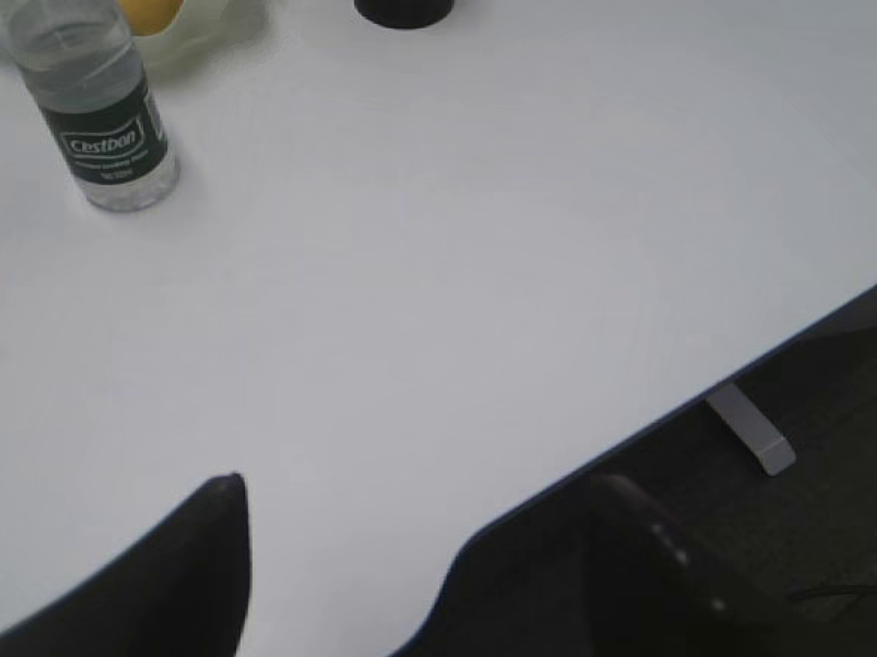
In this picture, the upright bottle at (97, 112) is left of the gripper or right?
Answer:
Left
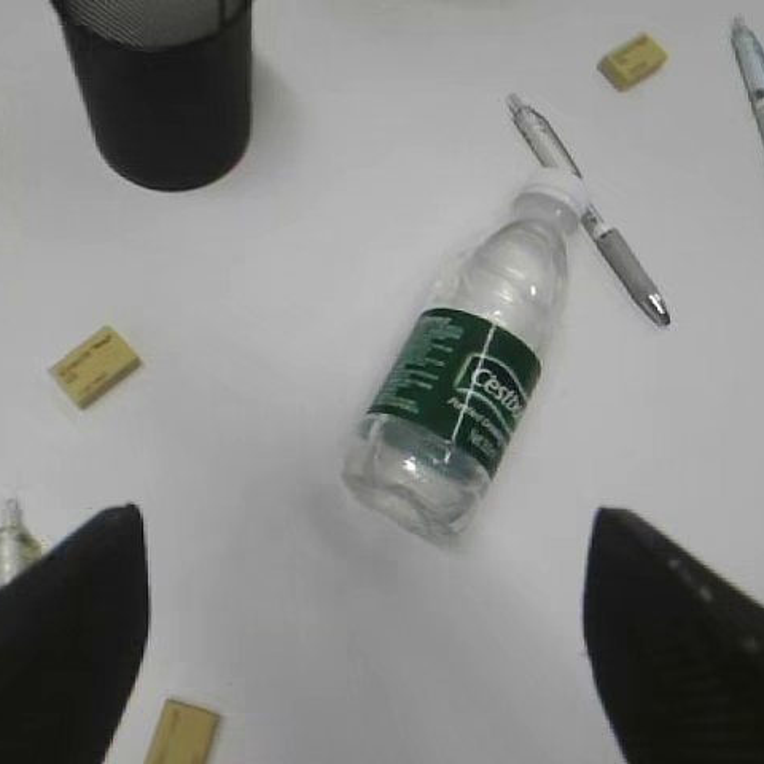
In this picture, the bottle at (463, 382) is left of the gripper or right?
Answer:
Right
